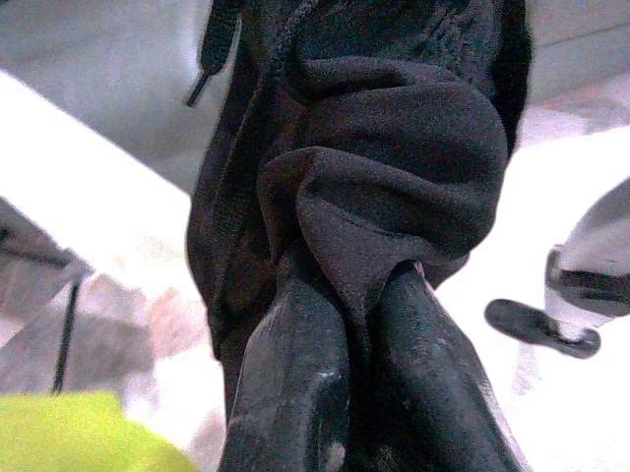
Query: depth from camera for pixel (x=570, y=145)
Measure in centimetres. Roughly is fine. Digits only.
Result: 87
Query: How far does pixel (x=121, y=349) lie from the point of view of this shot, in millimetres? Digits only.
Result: 904
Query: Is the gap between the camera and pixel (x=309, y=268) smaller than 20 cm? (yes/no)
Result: Yes
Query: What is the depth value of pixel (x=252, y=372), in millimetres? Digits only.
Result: 58
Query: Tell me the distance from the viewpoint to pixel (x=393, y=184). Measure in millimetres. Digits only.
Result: 74
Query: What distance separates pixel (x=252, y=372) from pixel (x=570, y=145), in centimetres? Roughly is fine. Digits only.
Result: 102
